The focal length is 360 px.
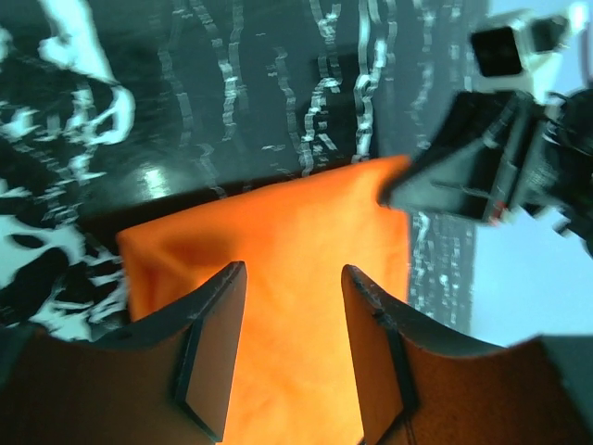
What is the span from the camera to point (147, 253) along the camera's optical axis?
129 mm

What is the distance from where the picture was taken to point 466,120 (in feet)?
0.915

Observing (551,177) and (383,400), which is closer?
(383,400)

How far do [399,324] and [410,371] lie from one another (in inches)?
0.89

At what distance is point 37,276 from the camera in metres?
0.115

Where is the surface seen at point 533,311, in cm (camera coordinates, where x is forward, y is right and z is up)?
(67.9, 44.7, -16.3)

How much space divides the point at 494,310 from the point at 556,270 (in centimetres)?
14.6

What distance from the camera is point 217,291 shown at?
10.8cm

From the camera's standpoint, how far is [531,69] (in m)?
0.268

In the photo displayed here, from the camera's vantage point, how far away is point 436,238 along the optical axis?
0.446 m

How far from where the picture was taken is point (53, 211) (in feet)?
0.381

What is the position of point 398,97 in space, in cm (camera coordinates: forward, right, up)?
(30.9, 8.7, 11.0)

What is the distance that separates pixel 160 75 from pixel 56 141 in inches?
1.83

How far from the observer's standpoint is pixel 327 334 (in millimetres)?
216

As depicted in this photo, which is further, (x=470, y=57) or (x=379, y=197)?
(x=470, y=57)

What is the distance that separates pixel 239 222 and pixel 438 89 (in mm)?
319

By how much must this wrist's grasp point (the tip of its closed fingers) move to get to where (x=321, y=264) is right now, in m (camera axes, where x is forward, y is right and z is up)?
(0.058, 0.016, -0.003)

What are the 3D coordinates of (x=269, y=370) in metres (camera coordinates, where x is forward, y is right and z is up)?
(0.181, -0.014, -0.073)

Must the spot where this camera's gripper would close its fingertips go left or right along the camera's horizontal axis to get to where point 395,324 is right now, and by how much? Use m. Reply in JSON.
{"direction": "right", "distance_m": 0.025}

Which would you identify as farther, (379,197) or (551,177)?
(551,177)

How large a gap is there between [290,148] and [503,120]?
16.2 cm

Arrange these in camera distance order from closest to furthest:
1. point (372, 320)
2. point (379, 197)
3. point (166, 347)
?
point (166, 347)
point (372, 320)
point (379, 197)

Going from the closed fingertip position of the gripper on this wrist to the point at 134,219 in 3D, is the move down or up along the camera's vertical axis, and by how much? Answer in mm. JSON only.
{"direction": "up", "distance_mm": 22}

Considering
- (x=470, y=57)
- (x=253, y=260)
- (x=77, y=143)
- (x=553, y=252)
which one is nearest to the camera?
(x=77, y=143)

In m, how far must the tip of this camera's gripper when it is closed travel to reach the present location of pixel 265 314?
0.039

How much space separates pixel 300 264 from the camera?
0.192m

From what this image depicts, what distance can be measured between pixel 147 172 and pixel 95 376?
0.349ft
